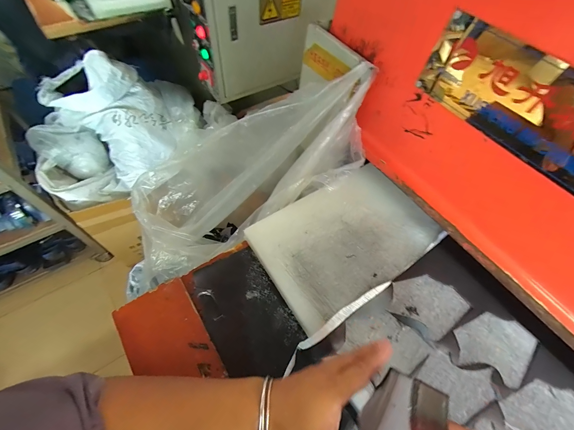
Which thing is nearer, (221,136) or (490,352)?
(490,352)

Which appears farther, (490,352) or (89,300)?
(89,300)

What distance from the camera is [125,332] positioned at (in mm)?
380

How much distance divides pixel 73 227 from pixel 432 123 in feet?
4.38

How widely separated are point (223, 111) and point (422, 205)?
0.85 meters

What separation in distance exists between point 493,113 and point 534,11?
4.17 inches

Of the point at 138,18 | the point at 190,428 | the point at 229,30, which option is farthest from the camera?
the point at 138,18

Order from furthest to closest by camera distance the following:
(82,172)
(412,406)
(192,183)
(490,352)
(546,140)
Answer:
(82,172), (192,183), (490,352), (546,140), (412,406)

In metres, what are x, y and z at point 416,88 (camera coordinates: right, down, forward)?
(0.213, -0.208, 0.417)

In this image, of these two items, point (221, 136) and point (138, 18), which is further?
point (138, 18)

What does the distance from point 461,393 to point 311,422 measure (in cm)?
27.4

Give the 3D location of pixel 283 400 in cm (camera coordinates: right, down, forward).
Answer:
(-0.3, 19.2, 26.1)

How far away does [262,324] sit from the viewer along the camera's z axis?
426 mm

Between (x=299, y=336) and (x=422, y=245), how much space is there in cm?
29.1

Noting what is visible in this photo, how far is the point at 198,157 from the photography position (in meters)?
0.57

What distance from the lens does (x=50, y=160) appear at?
91.1cm

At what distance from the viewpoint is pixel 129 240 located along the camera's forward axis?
1.22 meters

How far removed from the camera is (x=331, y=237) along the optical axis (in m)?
0.48

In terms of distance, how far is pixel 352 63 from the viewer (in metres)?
0.45

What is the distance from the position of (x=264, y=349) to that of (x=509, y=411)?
36.7 cm

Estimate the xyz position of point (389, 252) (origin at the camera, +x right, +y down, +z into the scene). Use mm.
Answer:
(196, 71, 482)

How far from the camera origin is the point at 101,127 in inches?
40.65

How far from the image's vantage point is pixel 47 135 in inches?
36.14
